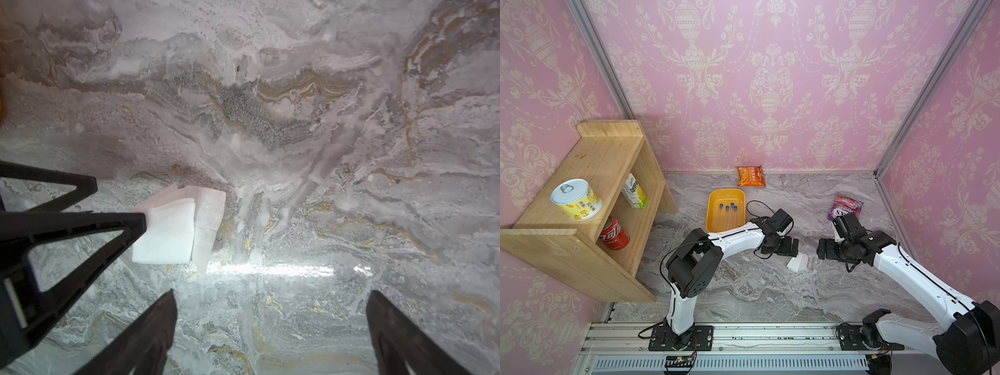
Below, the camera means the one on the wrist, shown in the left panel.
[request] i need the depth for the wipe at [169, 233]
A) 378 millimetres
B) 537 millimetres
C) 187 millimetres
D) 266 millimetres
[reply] C) 187 millimetres
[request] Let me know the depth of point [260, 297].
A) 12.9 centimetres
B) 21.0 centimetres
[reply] B) 21.0 centimetres
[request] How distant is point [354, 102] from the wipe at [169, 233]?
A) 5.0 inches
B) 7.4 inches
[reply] B) 7.4 inches
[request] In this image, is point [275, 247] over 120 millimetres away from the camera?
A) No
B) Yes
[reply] B) Yes
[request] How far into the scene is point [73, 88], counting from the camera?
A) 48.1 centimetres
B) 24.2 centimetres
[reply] B) 24.2 centimetres
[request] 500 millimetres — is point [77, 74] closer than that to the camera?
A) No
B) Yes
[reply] B) Yes
